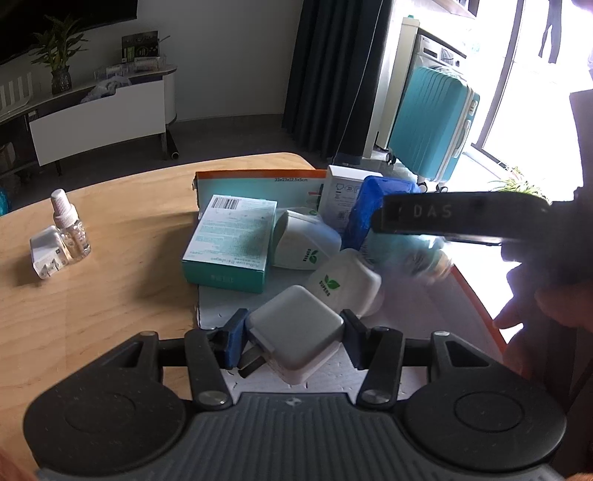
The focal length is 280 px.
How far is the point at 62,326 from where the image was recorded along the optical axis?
6.90 inches

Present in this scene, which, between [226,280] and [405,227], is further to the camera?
[226,280]

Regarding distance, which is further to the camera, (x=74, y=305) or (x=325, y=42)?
(x=325, y=42)

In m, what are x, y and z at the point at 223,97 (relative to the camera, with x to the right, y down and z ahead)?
(-0.410, -0.895, 1.366)

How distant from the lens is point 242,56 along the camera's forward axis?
3.980 ft

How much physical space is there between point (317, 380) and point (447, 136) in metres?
1.280

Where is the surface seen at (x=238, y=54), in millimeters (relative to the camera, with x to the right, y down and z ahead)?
(-310, -1086, 1199)

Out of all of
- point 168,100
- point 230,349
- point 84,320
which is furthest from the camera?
point 168,100

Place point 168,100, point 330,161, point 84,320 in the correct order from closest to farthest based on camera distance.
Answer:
point 84,320 < point 168,100 < point 330,161

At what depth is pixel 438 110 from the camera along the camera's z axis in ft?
3.359

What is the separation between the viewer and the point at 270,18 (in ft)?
3.556

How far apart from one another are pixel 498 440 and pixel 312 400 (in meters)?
0.047

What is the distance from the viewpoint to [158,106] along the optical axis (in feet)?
2.892

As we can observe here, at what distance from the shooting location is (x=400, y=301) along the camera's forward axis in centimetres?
25.0

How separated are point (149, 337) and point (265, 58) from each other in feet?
5.384

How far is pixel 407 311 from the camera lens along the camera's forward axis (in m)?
0.242

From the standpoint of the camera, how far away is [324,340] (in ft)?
0.401

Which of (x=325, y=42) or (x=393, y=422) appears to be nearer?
(x=393, y=422)

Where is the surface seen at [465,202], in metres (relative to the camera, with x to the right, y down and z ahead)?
(0.070, -0.022, 0.098)

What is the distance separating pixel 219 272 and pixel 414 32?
1671 millimetres

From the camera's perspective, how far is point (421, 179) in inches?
49.37

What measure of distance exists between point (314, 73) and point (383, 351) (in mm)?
1381

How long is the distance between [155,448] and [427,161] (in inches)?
54.92
